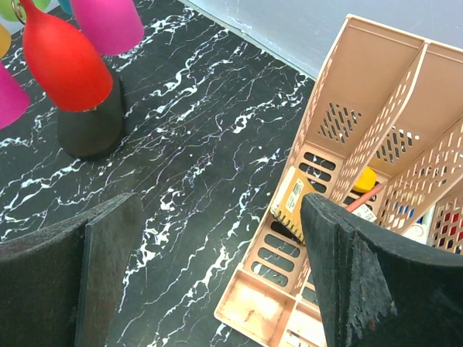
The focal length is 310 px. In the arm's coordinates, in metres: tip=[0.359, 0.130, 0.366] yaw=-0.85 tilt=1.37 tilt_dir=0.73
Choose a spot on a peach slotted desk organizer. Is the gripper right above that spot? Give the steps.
Peach slotted desk organizer: pixel (384, 76)
Spot straight below the gripper: (230, 277)
Error right in the picture ≈ 0.184 m
Error up in the picture ≈ 0.197 m
Picture right, in the arm's axes = (cos(yaw), sin(yaw)) = (cos(-0.85), sin(-0.85)) = (0.660, -0.751)
Picture up, in the arm's axes = (-sin(yaw), cos(yaw)) = (0.751, 0.660)
Move = error right × picture right + error up × picture up = 0.184 × (0.660, -0.751) + 0.197 × (0.751, 0.660) = (0.269, -0.008) m
New position = tip + move = (0.359, 0.130) + (0.269, -0.008) = (0.628, 0.122) m
Distance to move = √(0.269² + (-0.008)²) = 0.269 m
Lined up (within 0.02 m)? 0.269 ≥ 0.02, so no
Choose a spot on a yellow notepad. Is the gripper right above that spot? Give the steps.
Yellow notepad: pixel (286, 205)
Spot straight below the gripper: (230, 277)
Error right in the picture ≈ 0.078 m
Error up in the picture ≈ 0.094 m
Picture right, in the arm's axes = (cos(yaw), sin(yaw)) = (cos(-0.85), sin(-0.85)) = (0.660, -0.751)
Picture up, in the arm's axes = (-sin(yaw), cos(yaw)) = (0.751, 0.660)
Move = error right × picture right + error up × picture up = 0.078 × (0.660, -0.751) + 0.094 × (0.751, 0.660) = (0.122, 0.003) m
New position = tip + move = (0.359, 0.130) + (0.122, 0.003) = (0.481, 0.133) m
Distance to move = √(0.122² + 0.003²) = 0.122 m
Lined up (within 0.02 m)? 0.122 ≥ 0.02, so no
